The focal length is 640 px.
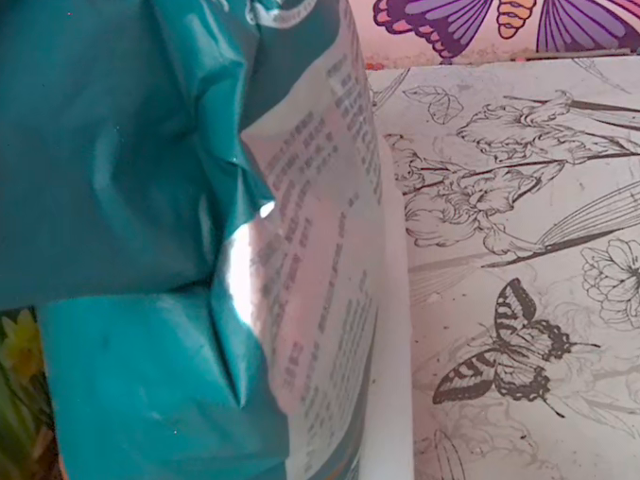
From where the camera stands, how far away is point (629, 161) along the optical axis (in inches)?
16.66

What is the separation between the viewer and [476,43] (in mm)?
588

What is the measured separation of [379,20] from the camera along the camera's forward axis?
1.981ft

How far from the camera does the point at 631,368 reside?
318 millimetres

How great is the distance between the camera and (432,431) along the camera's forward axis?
326 millimetres

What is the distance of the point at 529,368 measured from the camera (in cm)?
33.5

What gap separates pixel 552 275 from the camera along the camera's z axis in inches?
14.64

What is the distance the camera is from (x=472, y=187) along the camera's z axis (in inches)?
17.56
